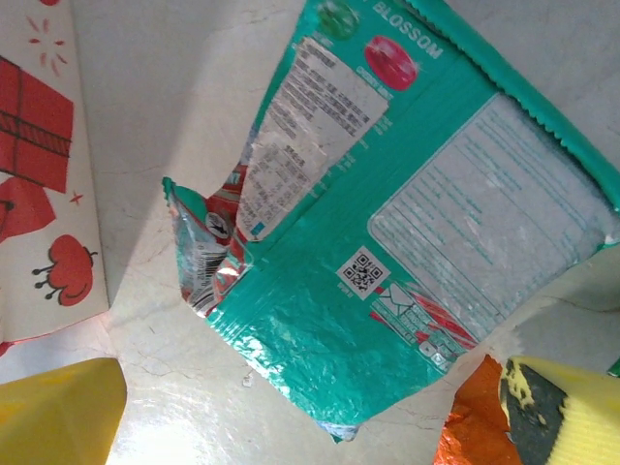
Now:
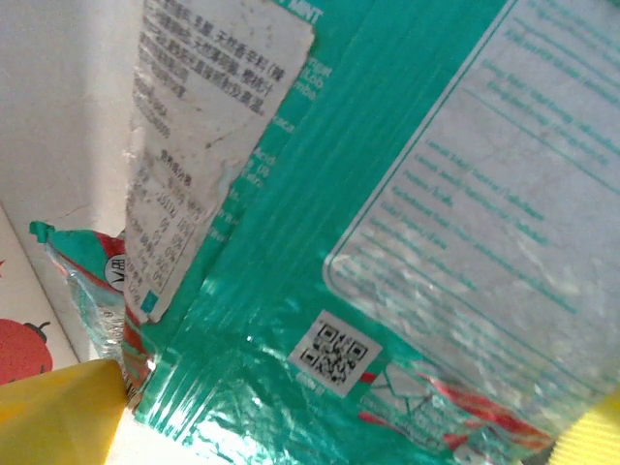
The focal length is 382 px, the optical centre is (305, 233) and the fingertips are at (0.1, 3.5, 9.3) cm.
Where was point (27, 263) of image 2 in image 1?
[94, 203]
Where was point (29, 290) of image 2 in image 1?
[90, 223]
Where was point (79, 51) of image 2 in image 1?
[196, 62]
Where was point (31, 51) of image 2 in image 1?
[160, 55]
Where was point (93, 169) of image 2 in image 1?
[178, 141]
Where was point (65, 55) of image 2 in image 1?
[184, 62]
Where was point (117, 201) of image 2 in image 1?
[188, 167]
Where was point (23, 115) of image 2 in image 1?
[137, 94]
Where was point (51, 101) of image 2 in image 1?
[163, 89]
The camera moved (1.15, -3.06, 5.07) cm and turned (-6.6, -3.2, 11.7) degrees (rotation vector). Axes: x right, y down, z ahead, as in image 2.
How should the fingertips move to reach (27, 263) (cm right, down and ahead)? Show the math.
Match in image 1: (94, 203)
Lens distortion: small
With the camera's turn undone = (94, 203) rotated by (6.6, 3.2, -11.7) degrees = (113, 201)
Parallax in x = 113 - 27 = 86 px
Pixels from centre = 113 - 305 = -192 px
Depth = (focal length * move right - pixels from centre * move ahead) / parallax = (382 * 1.15 - (-192) * 5.07) / 86 = (439.3 - (-973.44)) / 86 = 1412.74 / 86 = 16.4 cm
Right of the camera ~ -12.1 cm
Down from the camera ~ 1.3 cm
Offset = (right, down, depth) - fingertips = (-12.1, 1.3, 16.4) - (0.1, 3.5, 9.3) = (-12.2, -2.2, 7.1) cm
Between the fingers? no
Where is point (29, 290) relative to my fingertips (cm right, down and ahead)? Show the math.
Match in image 1: (90, 223)
Lens distortion: small
With the camera's turn undone = (90, 223) rotated by (6.6, 3.2, -11.7) degrees = (114, 221)
Parallax in x = 114 - 29 = 85 px
Pixels from centre = 114 - 305 = -191 px
Depth = (focal length * move right - pixels from centre * move ahead) / parallax = (382 * 1.15 - (-191) * 5.07) / 85 = (439.3 - (-968.37)) / 85 = 1407.67 / 85 = 16.6 cm
Right of the camera ~ -12.2 cm
Down from the camera ~ 2.5 cm
Offset = (right, down, depth) - fingertips = (-12.2, 2.5, 16.6) - (0.1, 3.5, 9.3) = (-12.3, -1.0, 7.3) cm
Between the fingers? no
